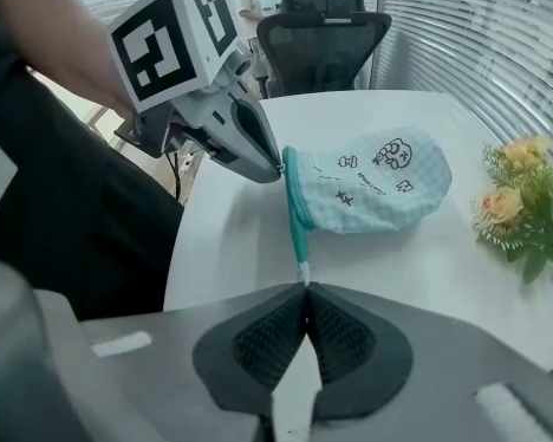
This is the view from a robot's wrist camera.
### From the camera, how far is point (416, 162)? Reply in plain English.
The distance from the camera to point (416, 162) is 0.139 m.

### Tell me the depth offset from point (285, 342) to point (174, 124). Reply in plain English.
Compared with point (285, 342), point (174, 124) is farther from the lens by 0.050 m.

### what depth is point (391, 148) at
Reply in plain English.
Point (391, 148) sits 0.162 m from the camera.

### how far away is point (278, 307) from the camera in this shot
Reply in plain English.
From the viewpoint of this photo, point (278, 307) is 0.085 m away.

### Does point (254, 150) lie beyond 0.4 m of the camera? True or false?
False.

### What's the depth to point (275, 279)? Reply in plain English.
Seen from the camera, point (275, 279) lies at a depth of 0.189 m.

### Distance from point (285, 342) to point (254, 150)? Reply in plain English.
Between point (254, 150) and point (285, 342), the distance is 0.157 m.

